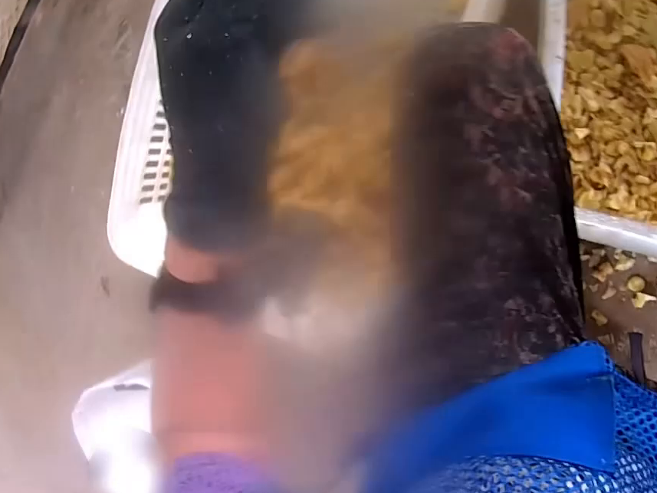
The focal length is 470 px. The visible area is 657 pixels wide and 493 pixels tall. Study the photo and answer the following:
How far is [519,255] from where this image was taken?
291mm

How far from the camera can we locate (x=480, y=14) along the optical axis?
0.38 metres

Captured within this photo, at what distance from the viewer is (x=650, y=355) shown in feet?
1.91

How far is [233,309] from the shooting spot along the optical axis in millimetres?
268

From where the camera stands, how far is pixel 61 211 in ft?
3.31

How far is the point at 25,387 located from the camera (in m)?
1.19

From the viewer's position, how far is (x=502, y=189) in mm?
281

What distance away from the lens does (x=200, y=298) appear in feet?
0.86

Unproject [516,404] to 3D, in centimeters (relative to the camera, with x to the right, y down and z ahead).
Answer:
(11.9, 9.6, 26.6)

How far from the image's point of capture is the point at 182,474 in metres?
0.24
